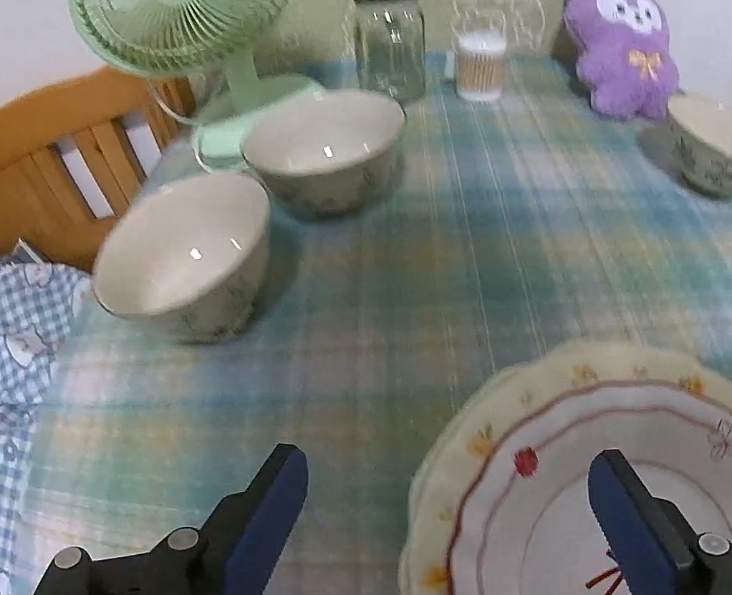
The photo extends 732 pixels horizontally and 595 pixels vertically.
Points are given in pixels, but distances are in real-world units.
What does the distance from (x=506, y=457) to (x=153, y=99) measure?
2.102 feet

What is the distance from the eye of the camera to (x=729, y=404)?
0.163 metres

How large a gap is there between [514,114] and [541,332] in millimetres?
288

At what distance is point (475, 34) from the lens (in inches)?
16.49

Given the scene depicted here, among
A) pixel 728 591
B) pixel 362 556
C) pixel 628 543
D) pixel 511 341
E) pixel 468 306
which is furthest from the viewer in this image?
pixel 468 306

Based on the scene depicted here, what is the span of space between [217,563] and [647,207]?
0.394 metres

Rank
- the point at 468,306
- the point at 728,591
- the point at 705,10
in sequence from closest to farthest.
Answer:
the point at 728,591 < the point at 468,306 < the point at 705,10

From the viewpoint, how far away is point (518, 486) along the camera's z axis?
162 millimetres

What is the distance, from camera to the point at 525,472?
0.541 feet

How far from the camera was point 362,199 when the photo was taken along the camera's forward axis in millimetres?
324

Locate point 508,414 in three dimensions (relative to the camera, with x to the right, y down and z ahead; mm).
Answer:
(63, 53, 185)

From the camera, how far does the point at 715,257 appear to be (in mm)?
277

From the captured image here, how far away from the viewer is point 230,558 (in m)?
0.068

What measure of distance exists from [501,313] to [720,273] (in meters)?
0.194

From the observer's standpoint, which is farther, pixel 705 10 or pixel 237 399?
pixel 705 10

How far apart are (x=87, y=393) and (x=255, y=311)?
0.150 m

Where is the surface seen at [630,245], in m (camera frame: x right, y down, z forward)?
(0.202, -0.044, 0.295)

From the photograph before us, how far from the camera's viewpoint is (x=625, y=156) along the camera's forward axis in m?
0.372

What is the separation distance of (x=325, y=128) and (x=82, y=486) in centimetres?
33.1

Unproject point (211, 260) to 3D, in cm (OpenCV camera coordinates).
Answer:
(-11.0, -2.7, 30.0)

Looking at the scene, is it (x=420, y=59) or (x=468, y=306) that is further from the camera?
(x=420, y=59)

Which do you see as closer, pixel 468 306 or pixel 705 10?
pixel 468 306

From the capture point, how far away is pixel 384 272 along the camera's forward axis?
0.307 metres
